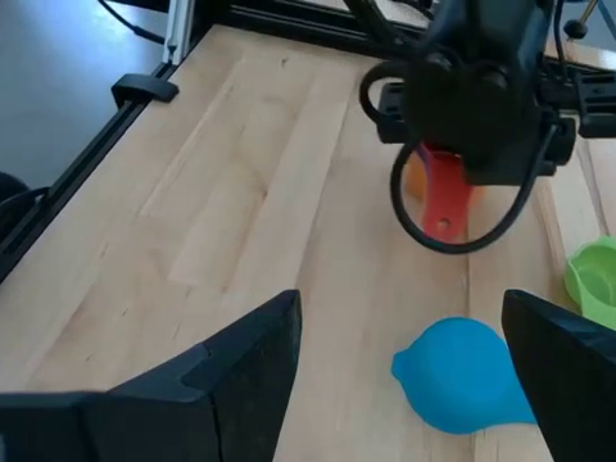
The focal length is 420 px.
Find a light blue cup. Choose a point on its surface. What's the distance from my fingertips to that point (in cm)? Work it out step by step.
Where the fingertips would meet: pixel (409, 305), depth: about 10.9 cm
Light blue cup: pixel (453, 371), depth: about 26.0 cm
Forward = object depth - fingertip depth = 26.0 - 10.9 = 15.1 cm
Right of the fingertips: about 4.2 cm
Down from the fingertips: about 6.7 cm
Total distance = sqrt(forward^2 + right^2 + down^2) = sqrt(15.1^2 + 4.2^2 + 6.7^2) = 17.0 cm
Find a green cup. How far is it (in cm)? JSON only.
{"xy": [607, 286], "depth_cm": 35.3}
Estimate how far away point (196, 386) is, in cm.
5.8
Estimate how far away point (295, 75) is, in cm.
49.7
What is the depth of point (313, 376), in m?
0.281
